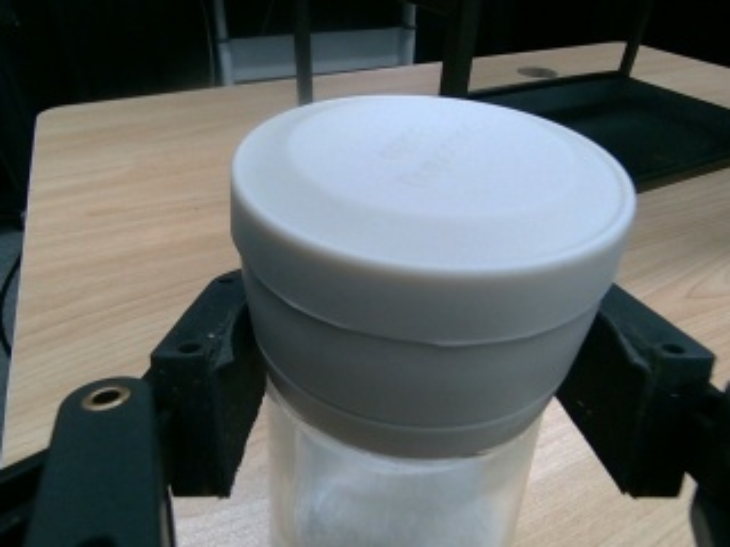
Prompt: please estimate depth for the point at (x=683, y=258)
[A] 394 millimeters
[B] 277 millimeters
[C] 137 millimeters
[D] 195 millimeters
Response: B

Prompt: please estimate depth for the point at (x=322, y=420)
[A] 42 millimeters
[B] 73 millimeters
Response: B

Prompt: please estimate depth for the point at (x=507, y=281)
[A] 56 millimeters
[B] 263 millimeters
[C] 26 millimeters
[D] 121 millimeters
Response: A

Prompt: please estimate depth for the point at (x=546, y=454)
[A] 174 millimeters
[B] 113 millimeters
Response: A

Prompt: please estimate depth for the point at (x=220, y=299)
[A] 61 millimeters
[B] 44 millimeters
[C] 86 millimeters
Response: C

